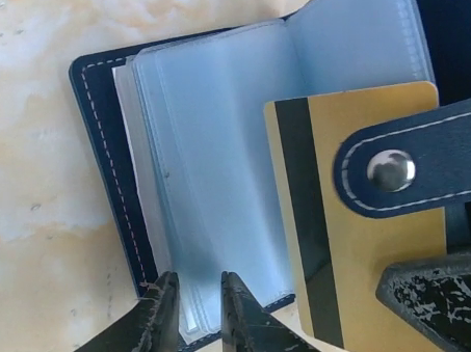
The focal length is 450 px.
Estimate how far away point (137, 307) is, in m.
0.110
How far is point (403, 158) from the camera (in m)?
0.098
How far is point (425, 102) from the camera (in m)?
0.101
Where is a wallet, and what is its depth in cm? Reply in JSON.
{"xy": [387, 30], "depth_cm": 10.7}
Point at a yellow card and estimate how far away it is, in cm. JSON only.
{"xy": [344, 245], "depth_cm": 13.0}
